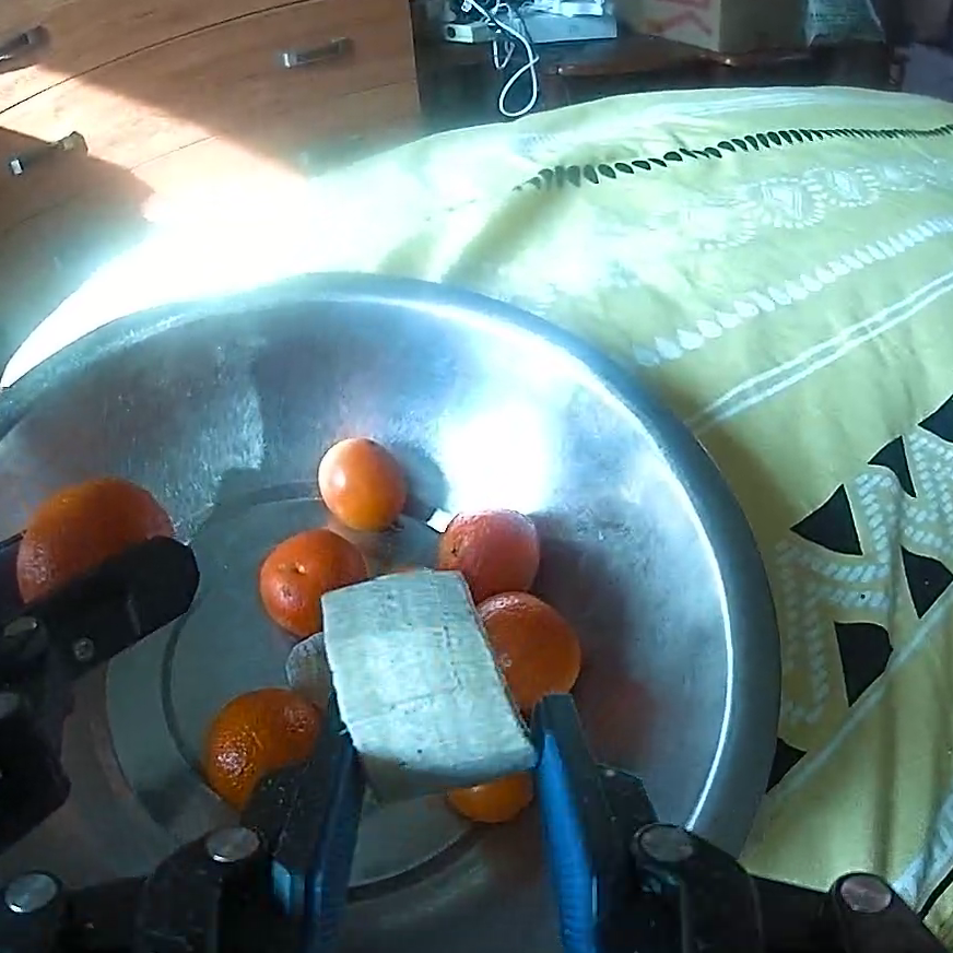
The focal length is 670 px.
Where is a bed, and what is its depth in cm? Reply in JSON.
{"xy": [889, 322], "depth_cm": 35.1}
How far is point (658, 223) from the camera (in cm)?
40.9
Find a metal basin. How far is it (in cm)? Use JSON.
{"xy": [626, 475], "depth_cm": 23.1}
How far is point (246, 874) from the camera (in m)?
0.072
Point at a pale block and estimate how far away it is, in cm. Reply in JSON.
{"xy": [424, 683], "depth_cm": 12.0}
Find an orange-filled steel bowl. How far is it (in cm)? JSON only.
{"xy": [681, 541], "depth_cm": 21.1}
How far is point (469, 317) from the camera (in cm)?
25.5
